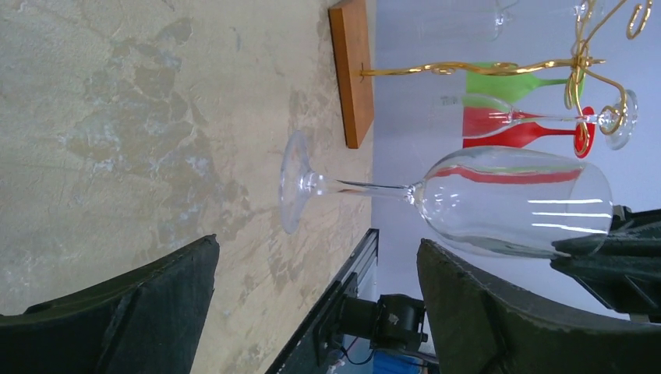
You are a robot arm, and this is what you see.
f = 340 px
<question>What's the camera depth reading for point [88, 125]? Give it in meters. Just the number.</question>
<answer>0.17</answer>
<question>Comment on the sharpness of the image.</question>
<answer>Slightly soft, but mostly clear</answer>
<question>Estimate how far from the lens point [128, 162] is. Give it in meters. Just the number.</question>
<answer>0.19</answer>
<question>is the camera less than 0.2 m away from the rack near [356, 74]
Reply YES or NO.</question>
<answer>NO</answer>
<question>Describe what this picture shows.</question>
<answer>A clear wine glass stands on a mottled beige surface near a gold metal rack holding other glasses, with red and green spatulas behind it and black gripper fingers in the foreground.</answer>
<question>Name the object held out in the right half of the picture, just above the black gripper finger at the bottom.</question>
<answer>A clear wine glass</answer>
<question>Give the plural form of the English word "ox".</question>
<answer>Oxen</answer>
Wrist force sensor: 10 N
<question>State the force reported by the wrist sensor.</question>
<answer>The wrist sensor reports a force of 10 N.</answer>
